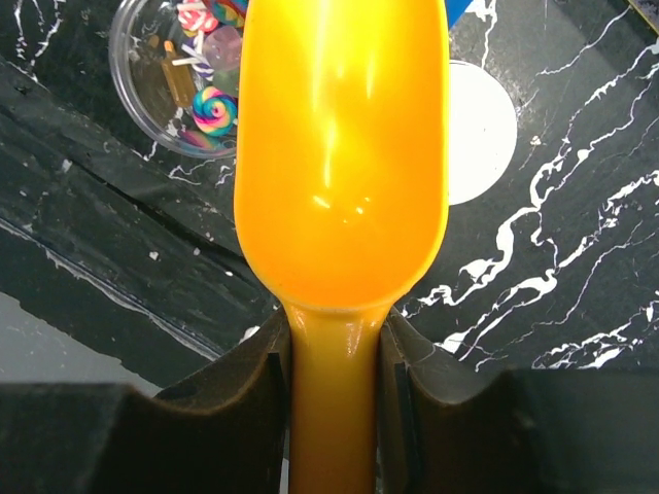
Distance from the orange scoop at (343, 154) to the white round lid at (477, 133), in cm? 18.0 cm
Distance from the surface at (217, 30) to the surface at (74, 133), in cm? 11.7 cm
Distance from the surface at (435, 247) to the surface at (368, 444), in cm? 5.5 cm
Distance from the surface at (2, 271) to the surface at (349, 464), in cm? 30.6 cm
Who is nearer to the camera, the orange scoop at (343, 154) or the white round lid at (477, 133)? the orange scoop
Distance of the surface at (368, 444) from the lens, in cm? 11.7 cm
